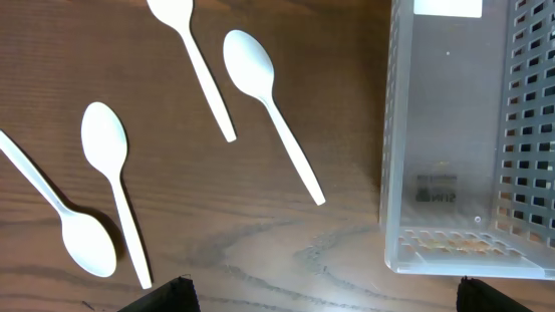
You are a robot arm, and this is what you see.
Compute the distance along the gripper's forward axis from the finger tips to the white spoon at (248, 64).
Measured along the approach axis, the fingertips are short of the white spoon at (248, 64) by 0.225 m.
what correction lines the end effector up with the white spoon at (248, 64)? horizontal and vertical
For the TCP to aim directly at the white spoon at (248, 64), the required in-plane correction is 0.065 m to the left and 0.039 m up.
